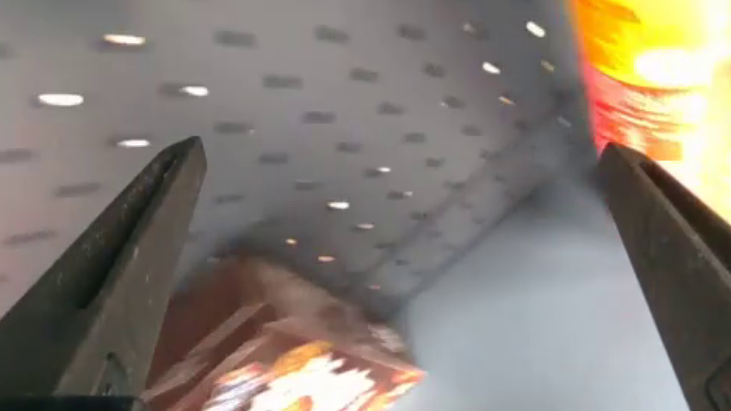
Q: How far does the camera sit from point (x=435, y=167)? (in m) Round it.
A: about 0.27 m
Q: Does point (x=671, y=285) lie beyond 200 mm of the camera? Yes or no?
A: no
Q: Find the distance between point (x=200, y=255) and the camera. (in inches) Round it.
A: about 9 in
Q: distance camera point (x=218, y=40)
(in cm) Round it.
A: about 17 cm
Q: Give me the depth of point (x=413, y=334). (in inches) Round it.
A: about 13 in
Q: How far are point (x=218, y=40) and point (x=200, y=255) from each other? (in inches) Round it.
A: about 4 in
